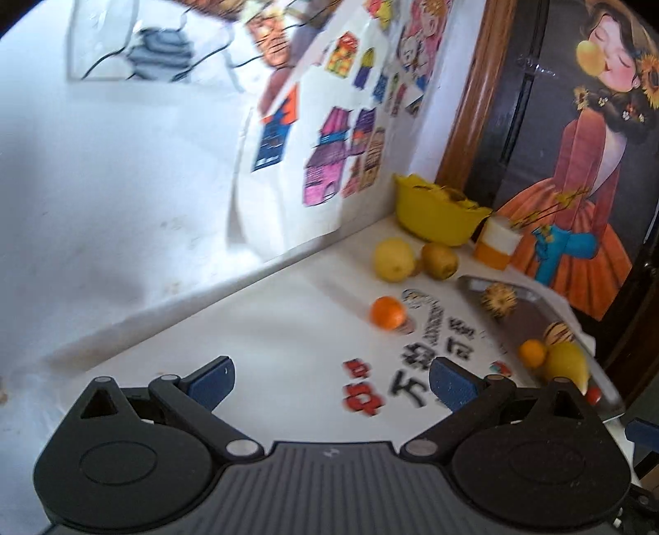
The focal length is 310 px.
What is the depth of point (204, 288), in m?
0.226
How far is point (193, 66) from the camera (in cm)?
12.1
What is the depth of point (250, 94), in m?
0.169
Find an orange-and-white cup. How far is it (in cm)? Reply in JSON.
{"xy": [496, 243], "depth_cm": 52.3}
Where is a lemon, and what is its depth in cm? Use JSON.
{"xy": [394, 260], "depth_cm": 35.6}
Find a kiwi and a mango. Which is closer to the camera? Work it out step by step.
Kiwi: at (440, 259), depth ≈ 40.7 cm
Mango: at (567, 366), depth ≈ 25.0 cm
Compare the depths: 25.0 < 40.7
Closer: mango
